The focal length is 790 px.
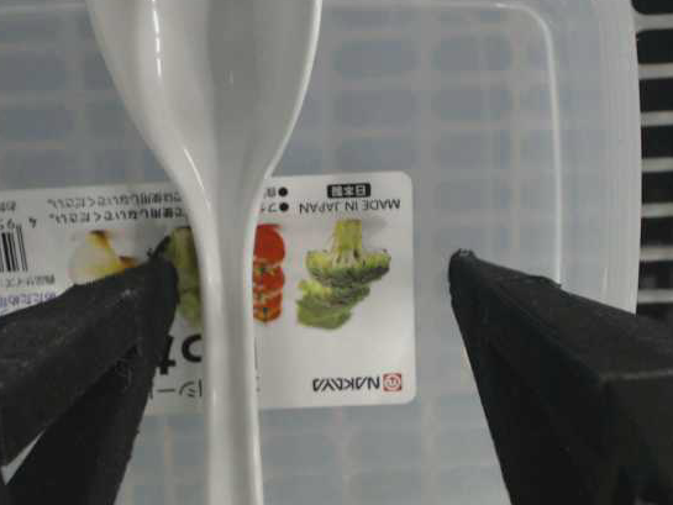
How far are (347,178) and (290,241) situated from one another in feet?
0.058

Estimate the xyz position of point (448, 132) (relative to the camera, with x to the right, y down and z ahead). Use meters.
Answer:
(0.023, -0.025, 0.163)

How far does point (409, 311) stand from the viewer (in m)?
0.170

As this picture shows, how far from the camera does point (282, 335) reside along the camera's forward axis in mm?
170

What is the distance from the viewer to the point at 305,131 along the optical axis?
0.162 meters

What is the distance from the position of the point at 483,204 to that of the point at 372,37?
0.138 ft

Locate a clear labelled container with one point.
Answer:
[489, 99]

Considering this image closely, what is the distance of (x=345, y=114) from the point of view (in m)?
0.162

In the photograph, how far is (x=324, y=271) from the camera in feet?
0.546

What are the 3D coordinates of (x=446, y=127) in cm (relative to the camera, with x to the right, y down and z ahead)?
(2.3, -2.6, 16.2)

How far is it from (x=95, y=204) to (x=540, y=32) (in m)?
0.098

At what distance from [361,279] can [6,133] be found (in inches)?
3.09

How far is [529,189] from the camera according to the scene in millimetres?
169

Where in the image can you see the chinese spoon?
(199, 63)

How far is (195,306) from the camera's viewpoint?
16.7cm

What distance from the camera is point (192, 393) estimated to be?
0.173m
